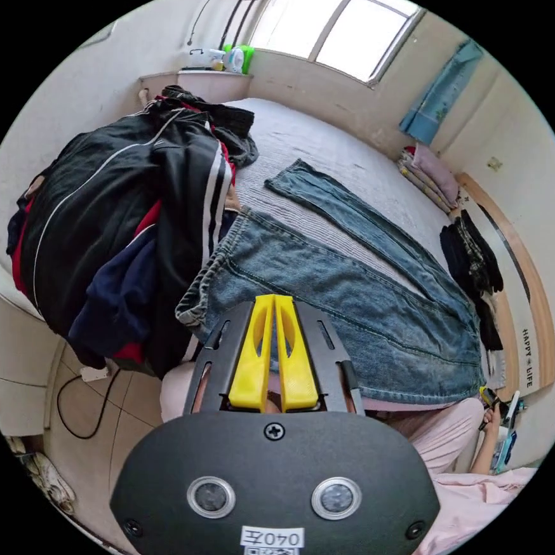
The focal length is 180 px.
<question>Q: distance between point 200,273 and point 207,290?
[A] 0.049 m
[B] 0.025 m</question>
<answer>[B]</answer>
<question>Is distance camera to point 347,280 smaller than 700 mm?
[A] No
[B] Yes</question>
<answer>[B]</answer>
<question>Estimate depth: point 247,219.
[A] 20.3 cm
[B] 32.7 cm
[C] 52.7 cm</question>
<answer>[B]</answer>
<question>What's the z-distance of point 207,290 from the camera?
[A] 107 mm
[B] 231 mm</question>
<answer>[B]</answer>
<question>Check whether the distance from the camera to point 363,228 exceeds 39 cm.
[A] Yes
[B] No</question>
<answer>[A]</answer>
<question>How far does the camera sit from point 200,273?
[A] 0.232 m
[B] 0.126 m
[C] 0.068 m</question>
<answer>[A]</answer>
